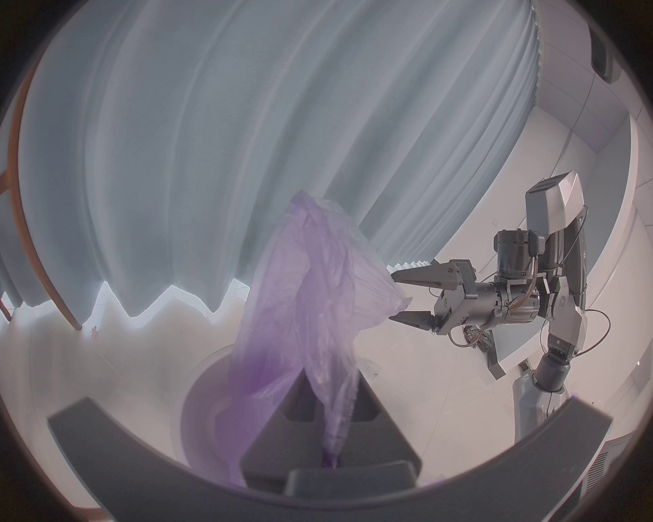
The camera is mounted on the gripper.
Which would the camera see as farther away: the spot at pixel <420, 352> or the spot at pixel <185, 197>? Reply in plain English. That would be the spot at pixel <420, 352>.
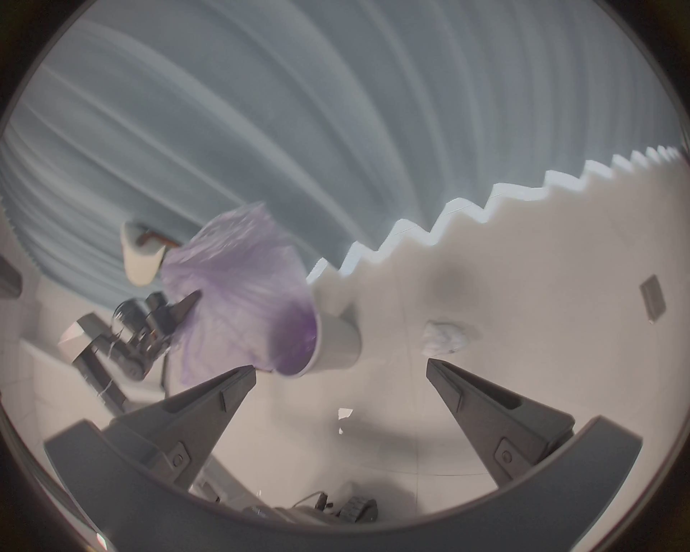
Which would the camera see as farther away: the spot at pixel <198, 309> or the spot at pixel <240, 182>? Reply in plain English. That would be the spot at pixel <240, 182>.
